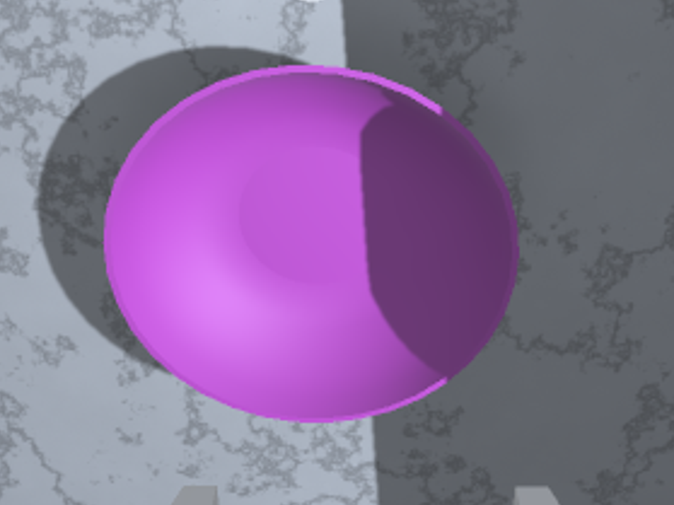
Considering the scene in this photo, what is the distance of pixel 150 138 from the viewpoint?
0.364 meters

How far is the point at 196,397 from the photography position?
0.490 metres

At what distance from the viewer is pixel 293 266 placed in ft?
1.452

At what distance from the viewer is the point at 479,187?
390 millimetres

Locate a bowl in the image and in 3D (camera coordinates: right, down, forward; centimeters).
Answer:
(310, 242), at (-1.2, -0.5, 43.5)
